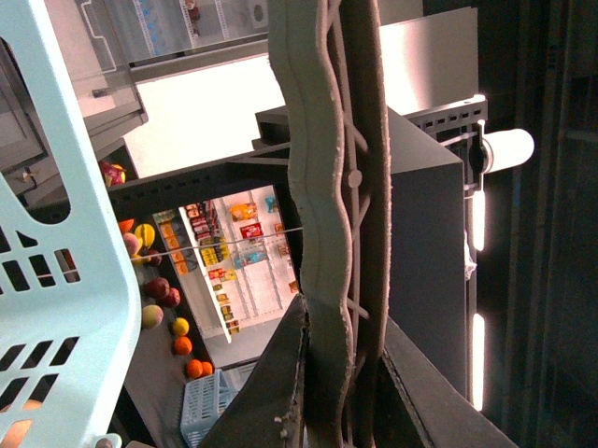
the light basket at (x=55, y=280) range from camera: 9.9 inches.
pixel (x=404, y=423) range from camera: 2.5 inches.
pixel (x=371, y=32) depth estimate: 2.5 inches.
pixel (x=382, y=269) vs pixel (x=35, y=408) nearer camera: Pixel (x=382, y=269).
sensor-to-pixel (x=285, y=100) distance: 2.7 inches.
pixel (x=353, y=41) depth estimate: 2.6 inches.
